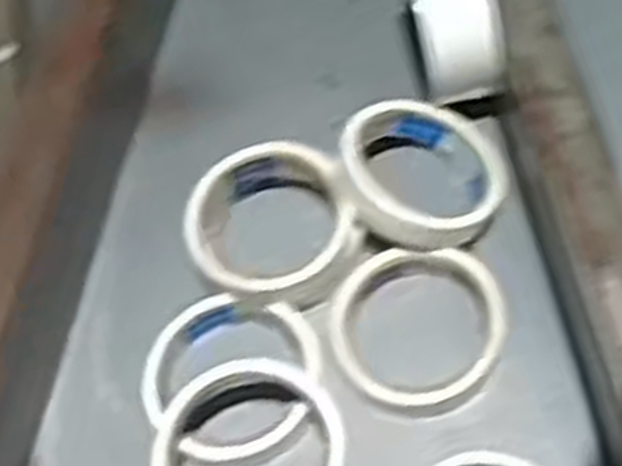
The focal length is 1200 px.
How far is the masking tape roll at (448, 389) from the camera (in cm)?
63.5
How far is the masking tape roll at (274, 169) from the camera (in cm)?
66.2
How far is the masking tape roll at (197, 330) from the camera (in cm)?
62.7
